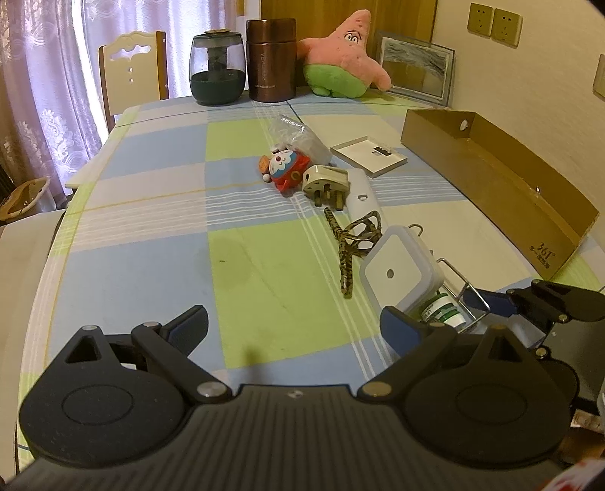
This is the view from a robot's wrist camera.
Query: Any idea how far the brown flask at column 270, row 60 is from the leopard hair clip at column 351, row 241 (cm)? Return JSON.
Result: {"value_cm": 44.5}
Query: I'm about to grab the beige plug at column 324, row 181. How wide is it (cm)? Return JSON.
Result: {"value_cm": 5.5}
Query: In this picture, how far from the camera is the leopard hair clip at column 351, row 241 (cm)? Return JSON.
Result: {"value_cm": 27.9}
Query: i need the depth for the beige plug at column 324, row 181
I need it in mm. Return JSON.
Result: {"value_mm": 296}
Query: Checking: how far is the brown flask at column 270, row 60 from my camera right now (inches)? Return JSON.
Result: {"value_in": 19.6}
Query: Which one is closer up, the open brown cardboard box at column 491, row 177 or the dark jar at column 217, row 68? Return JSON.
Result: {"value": "open brown cardboard box"}
